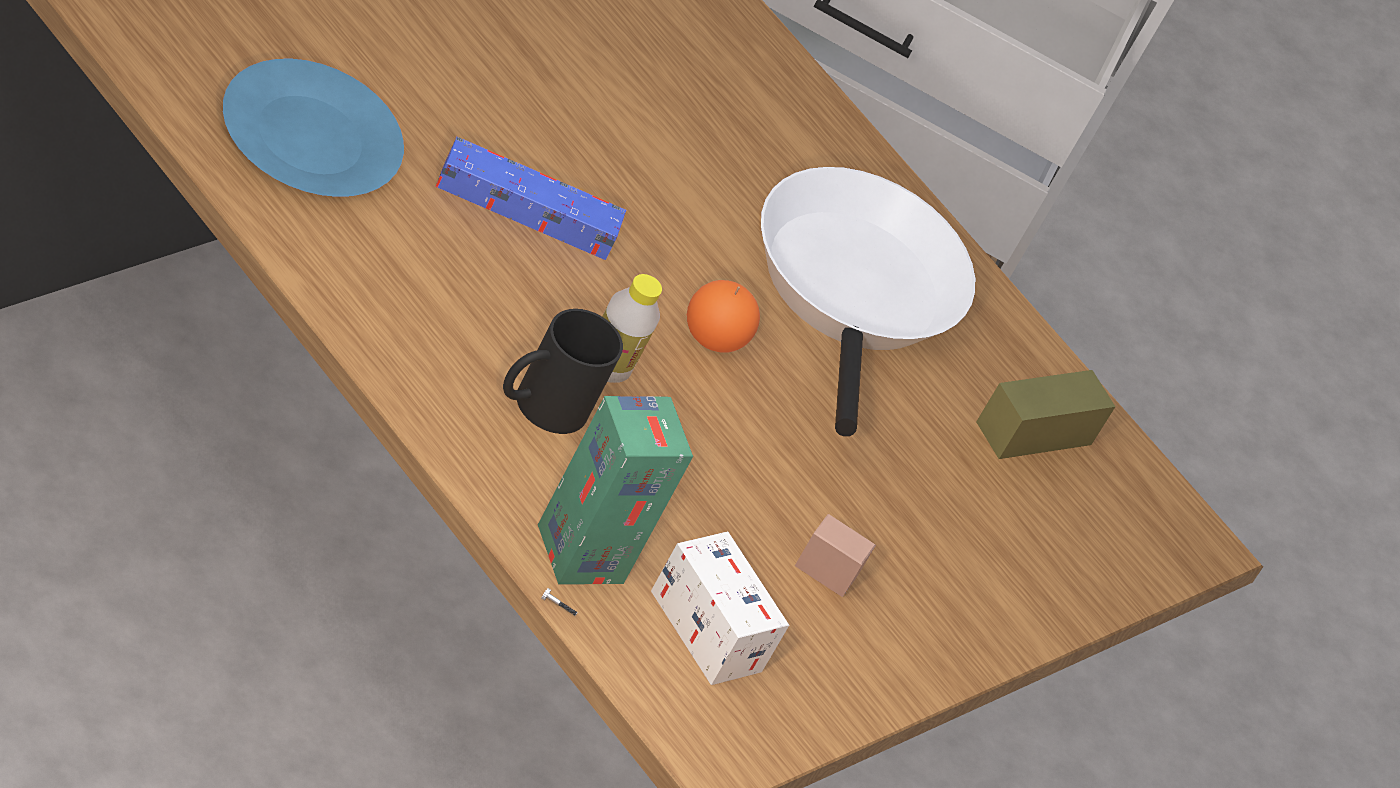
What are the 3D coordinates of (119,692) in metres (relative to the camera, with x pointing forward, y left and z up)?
(5.533, 0.659, -0.339)

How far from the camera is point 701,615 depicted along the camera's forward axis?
461.5cm

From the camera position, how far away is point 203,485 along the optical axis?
5.79 metres

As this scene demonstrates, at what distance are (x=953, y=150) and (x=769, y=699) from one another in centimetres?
131.8

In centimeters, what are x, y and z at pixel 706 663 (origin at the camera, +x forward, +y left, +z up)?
(462.2, -0.6, -25.6)

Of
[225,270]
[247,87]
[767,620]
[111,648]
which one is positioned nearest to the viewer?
[767,620]

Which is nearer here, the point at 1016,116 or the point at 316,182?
the point at 316,182

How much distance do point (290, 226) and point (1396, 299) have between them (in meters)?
2.44

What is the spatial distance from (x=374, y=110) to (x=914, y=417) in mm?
634

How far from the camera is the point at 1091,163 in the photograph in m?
6.80

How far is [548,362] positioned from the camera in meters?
4.72

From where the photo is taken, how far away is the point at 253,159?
4854mm

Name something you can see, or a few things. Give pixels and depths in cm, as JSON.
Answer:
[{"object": "box", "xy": [531, 198], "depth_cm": 493.1}, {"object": "block", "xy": [1045, 414], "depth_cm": 495.5}]

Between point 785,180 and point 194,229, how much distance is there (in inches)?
46.50

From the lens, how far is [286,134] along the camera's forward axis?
491.2 cm

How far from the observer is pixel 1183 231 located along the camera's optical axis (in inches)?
266.52

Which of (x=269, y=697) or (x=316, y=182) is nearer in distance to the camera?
(x=316, y=182)

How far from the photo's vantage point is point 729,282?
491.2cm
